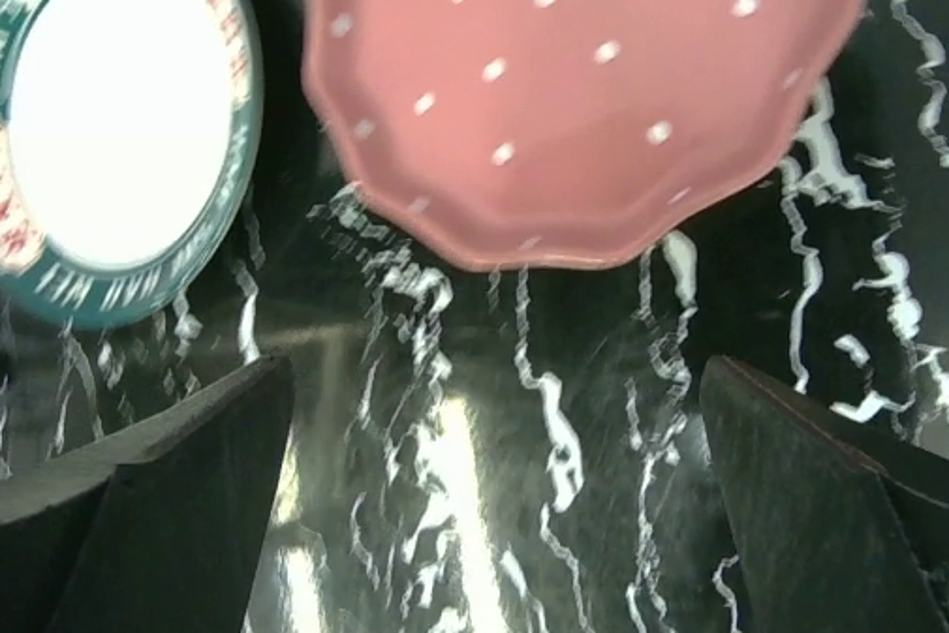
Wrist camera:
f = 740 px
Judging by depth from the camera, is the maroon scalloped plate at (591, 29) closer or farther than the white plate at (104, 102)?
closer
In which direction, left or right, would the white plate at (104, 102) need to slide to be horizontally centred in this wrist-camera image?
right
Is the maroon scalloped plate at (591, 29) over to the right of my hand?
Yes
